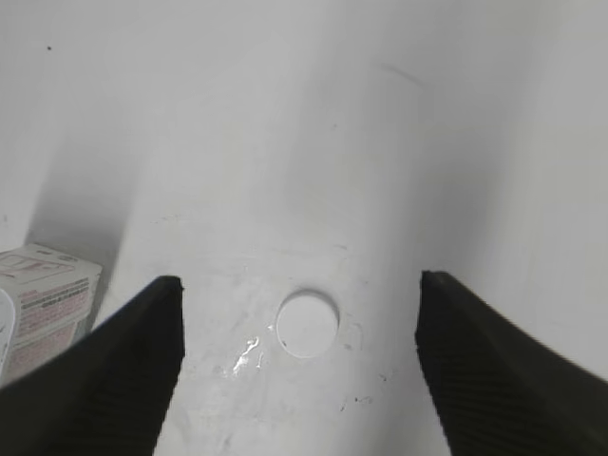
the cap width, estimated (meters):
0.04
the cap distance from viewpoint (meters):
0.29
